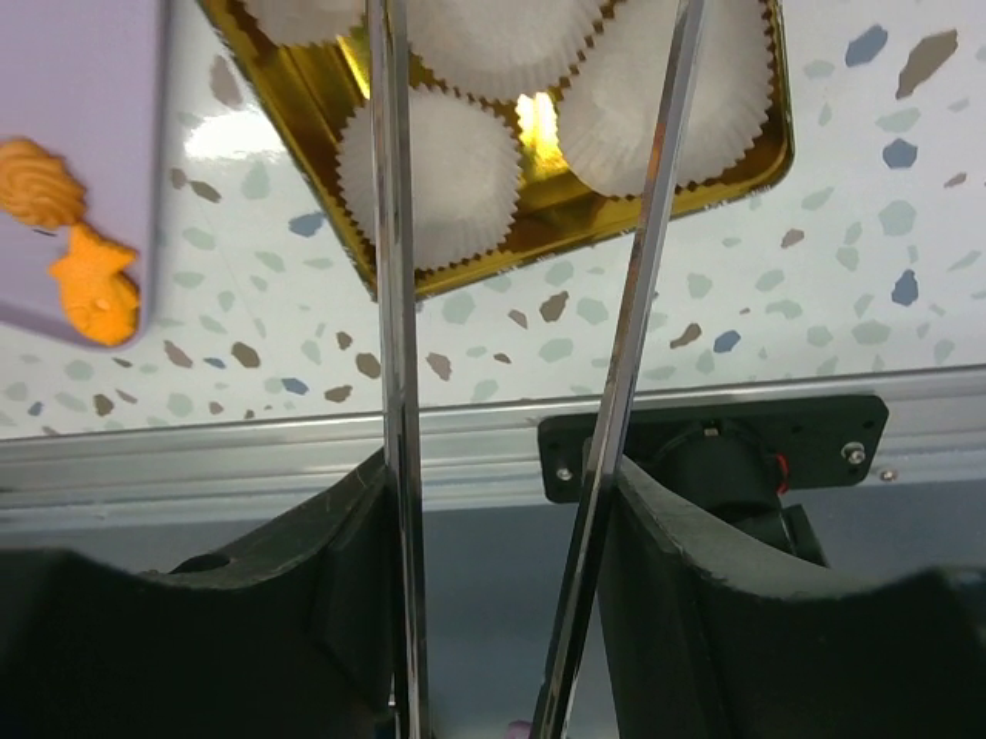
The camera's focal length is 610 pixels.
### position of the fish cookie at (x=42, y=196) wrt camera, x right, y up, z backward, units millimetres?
(-208, 82, -269)

